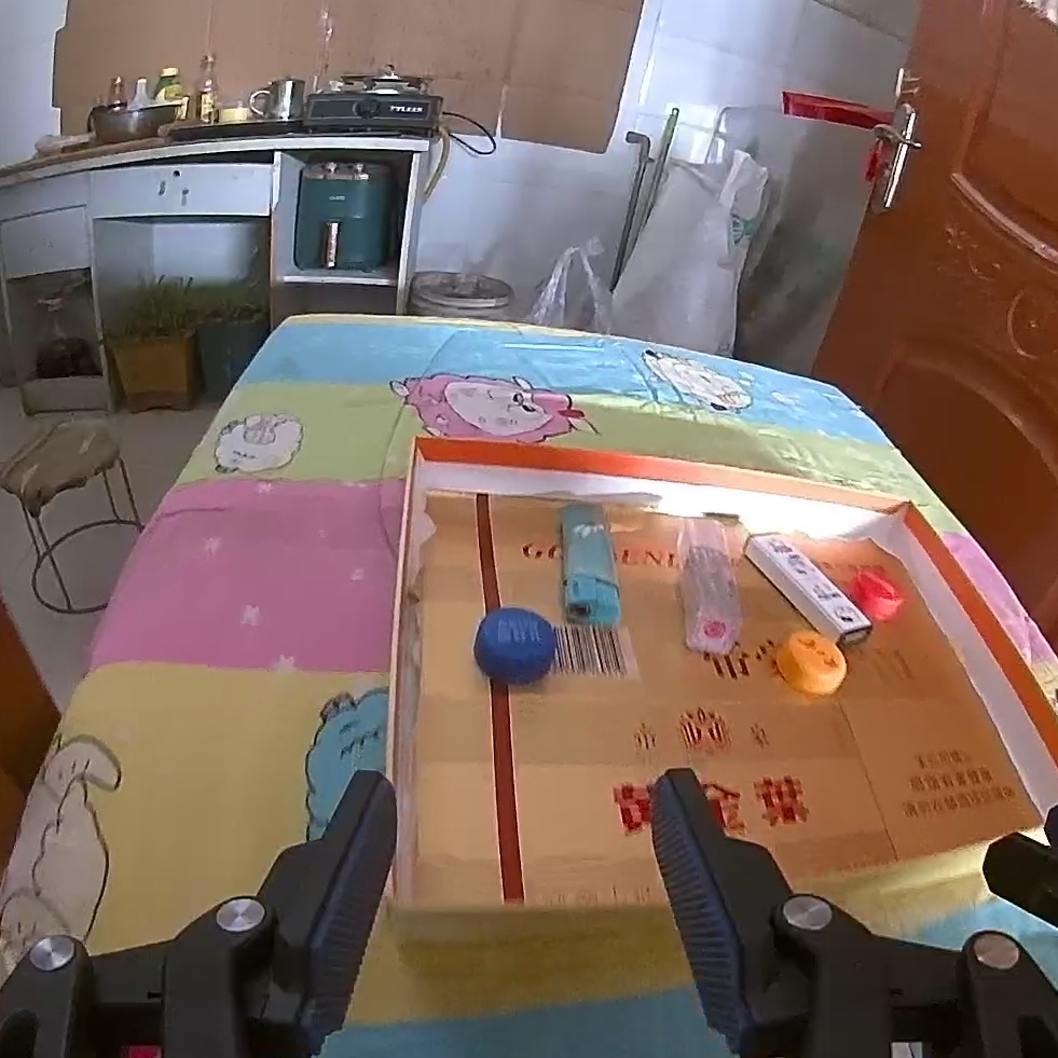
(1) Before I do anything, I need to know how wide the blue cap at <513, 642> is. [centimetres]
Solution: 3.0 centimetres.
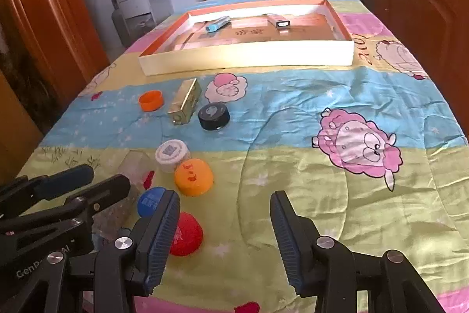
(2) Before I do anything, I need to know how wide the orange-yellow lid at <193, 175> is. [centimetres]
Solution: 2.9 centimetres.
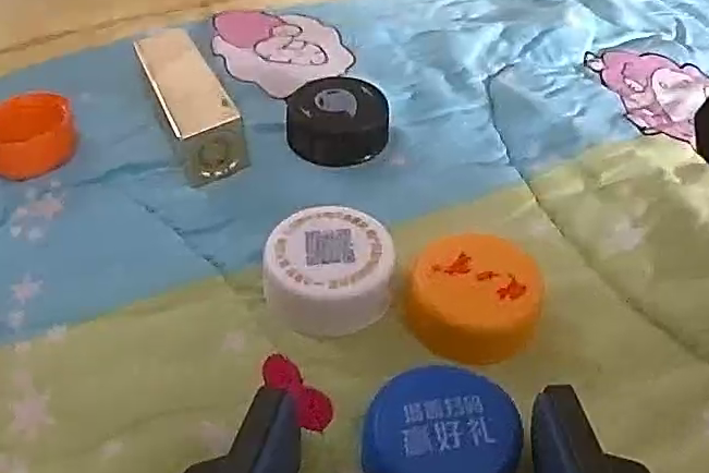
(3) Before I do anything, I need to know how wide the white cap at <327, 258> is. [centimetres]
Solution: 2.8 centimetres.
